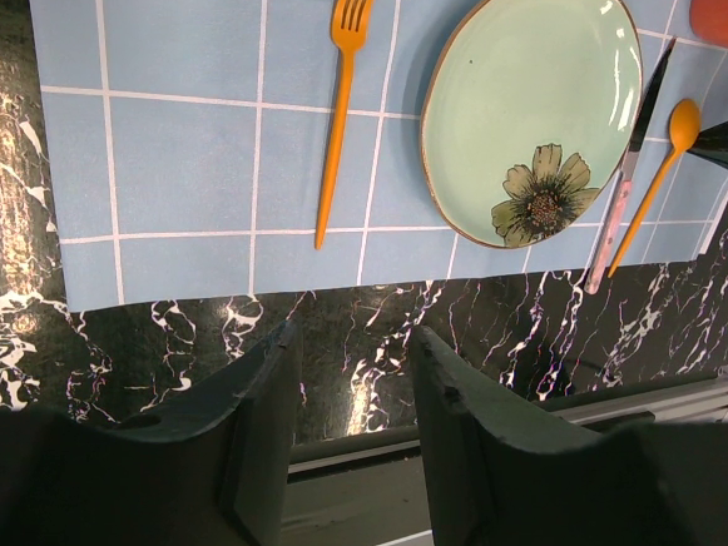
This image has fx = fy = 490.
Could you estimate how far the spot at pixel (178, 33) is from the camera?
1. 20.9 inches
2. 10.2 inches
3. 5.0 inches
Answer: 2
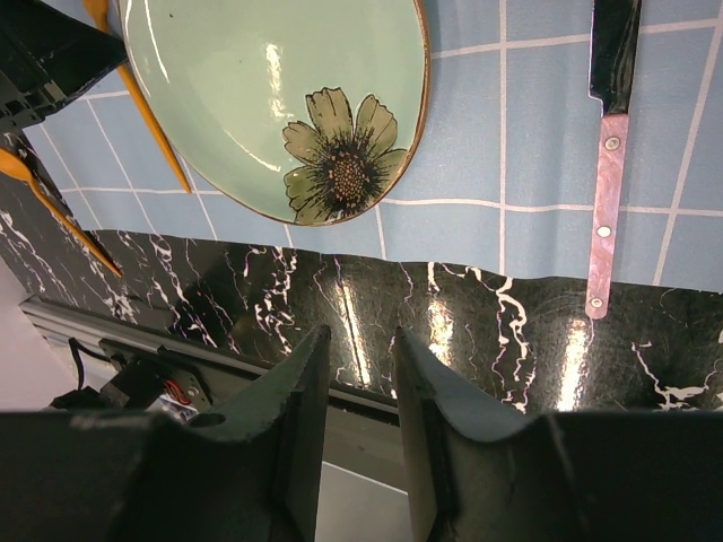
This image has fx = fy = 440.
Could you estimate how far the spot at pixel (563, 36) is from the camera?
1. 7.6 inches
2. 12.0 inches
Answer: 1
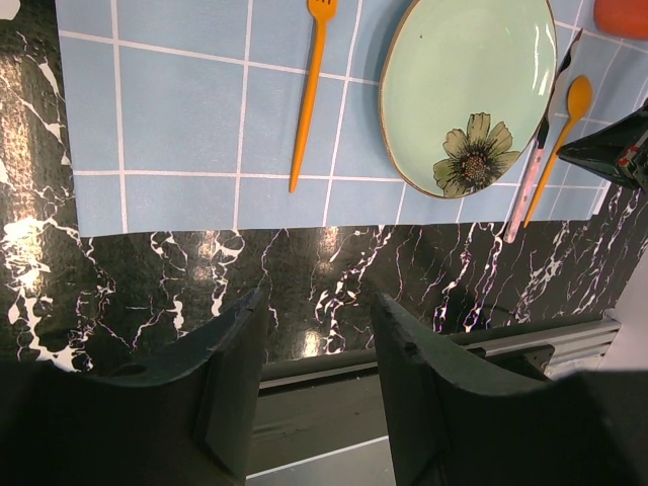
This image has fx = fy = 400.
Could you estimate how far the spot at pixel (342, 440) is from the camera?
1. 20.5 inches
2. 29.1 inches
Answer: 1
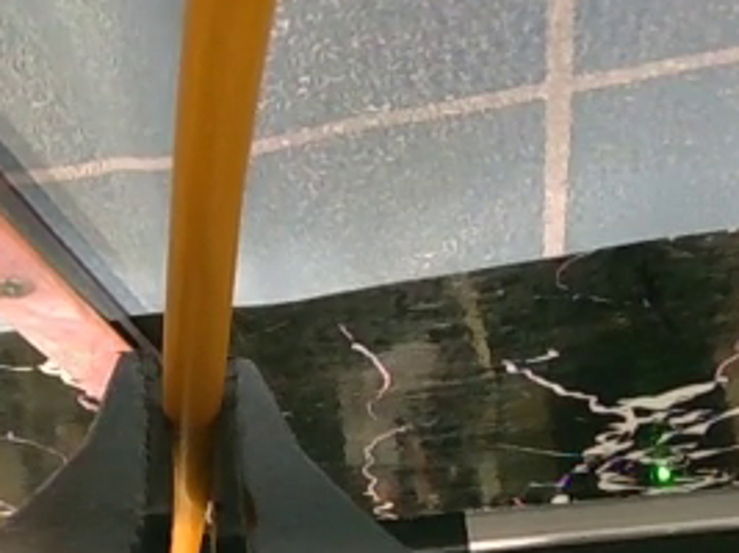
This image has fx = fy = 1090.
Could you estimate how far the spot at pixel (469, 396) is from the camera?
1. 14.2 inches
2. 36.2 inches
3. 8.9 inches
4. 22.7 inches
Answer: 3
